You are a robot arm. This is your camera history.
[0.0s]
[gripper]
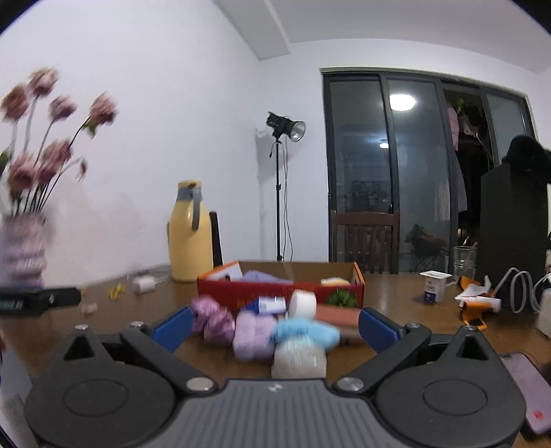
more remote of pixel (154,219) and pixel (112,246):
pixel (154,219)
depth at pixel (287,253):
86.9 inches
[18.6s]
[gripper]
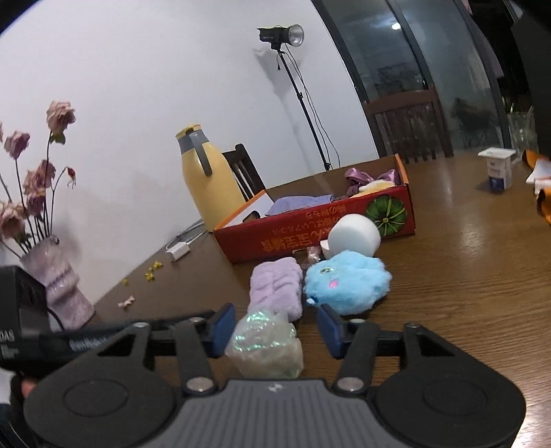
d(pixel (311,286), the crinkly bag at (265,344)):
5.3 inches
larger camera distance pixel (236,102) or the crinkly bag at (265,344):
pixel (236,102)
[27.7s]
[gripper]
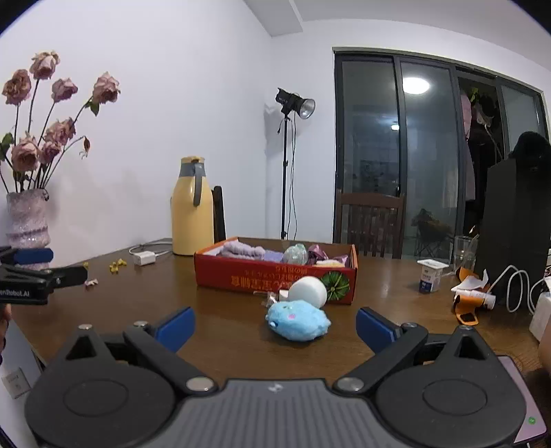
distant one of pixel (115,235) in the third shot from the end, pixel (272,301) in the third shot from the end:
pixel (115,235) in the third shot from the end
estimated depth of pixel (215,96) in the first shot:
55.4 inches
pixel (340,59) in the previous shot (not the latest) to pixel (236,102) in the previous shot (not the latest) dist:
36.2 inches
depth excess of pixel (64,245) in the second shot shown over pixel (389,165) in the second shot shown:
3.6 inches
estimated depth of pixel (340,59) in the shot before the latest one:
58.8 inches
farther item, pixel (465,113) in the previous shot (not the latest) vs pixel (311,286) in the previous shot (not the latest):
pixel (465,113) in the previous shot (not the latest)
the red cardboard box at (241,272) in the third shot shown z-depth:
19.4 inches
